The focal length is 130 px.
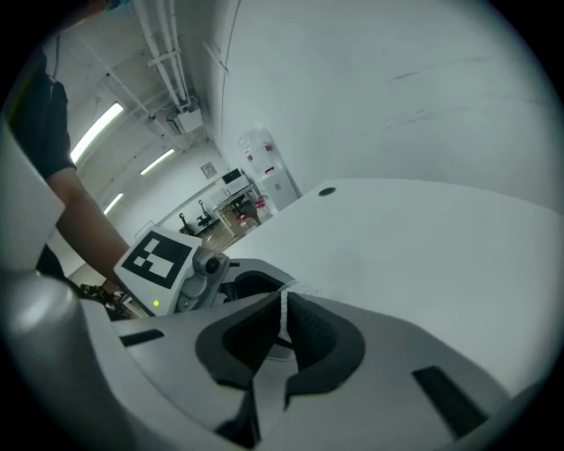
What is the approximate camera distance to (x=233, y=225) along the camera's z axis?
3547 mm

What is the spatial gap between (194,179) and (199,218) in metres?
1.462

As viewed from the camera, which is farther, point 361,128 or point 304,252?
point 361,128

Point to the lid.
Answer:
[282,306]

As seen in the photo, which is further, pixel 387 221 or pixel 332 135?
pixel 332 135

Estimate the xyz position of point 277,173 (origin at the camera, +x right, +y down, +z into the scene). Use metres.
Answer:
(-0.071, -0.512, 1.268)

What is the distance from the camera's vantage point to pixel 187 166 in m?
3.922

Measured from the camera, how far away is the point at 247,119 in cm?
125.5

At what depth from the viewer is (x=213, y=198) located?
8.300 ft

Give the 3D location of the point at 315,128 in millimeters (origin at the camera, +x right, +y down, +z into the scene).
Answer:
(183, -584, 684)

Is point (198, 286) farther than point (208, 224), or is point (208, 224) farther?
point (208, 224)

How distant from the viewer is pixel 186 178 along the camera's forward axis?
13.098 ft

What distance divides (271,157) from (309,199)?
97.0cm

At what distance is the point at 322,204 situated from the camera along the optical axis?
41.8cm

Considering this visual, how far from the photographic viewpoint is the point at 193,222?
4385 millimetres

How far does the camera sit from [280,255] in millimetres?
325

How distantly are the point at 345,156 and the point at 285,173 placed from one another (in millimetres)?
743

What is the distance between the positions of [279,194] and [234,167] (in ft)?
10.101
